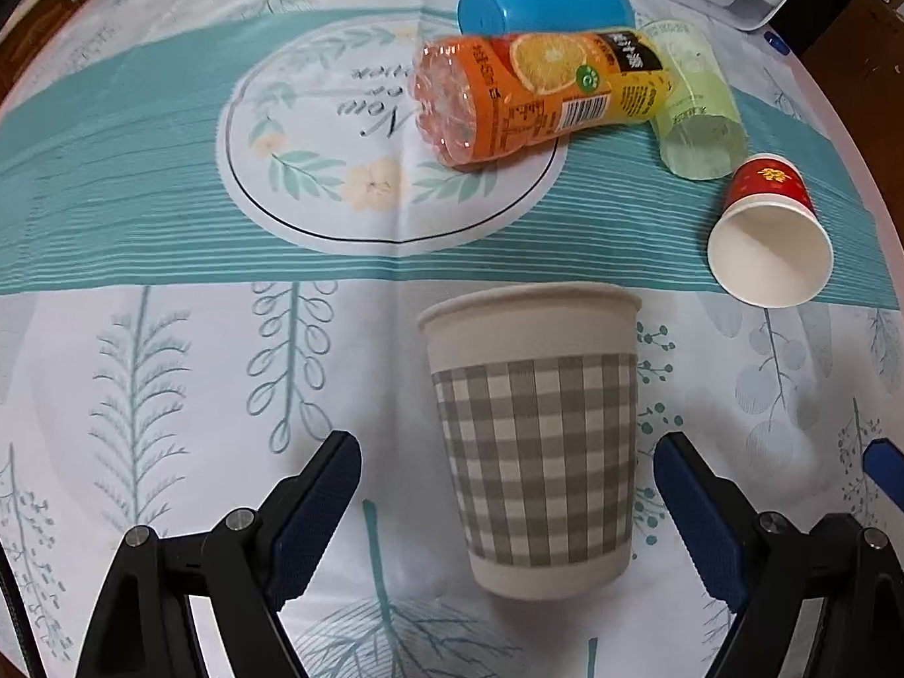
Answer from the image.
Would the red paper cup at pixel 770,254 need a longer hook than the grey checked paper cup at pixel 532,367 to pull it in to the camera? Yes
If a fog effect that thickens with distance were added to this image, which of the red paper cup at pixel 770,254 or the grey checked paper cup at pixel 532,367 would look more washed out? The red paper cup
In a left-right mirrored copy of the photo, which side of the red paper cup at pixel 770,254 is the grey checked paper cup at pixel 532,367 on, left or right? Right
Slicing the image top to bottom at a point between the red paper cup at pixel 770,254 and the grey checked paper cup at pixel 532,367, would the red paper cup at pixel 770,254 be in the right or left half? Right
Using top-left origin pixel coordinates, which of the grey checked paper cup at pixel 532,367 or the red paper cup at pixel 770,254 has the maximum vertical coordinate? The grey checked paper cup
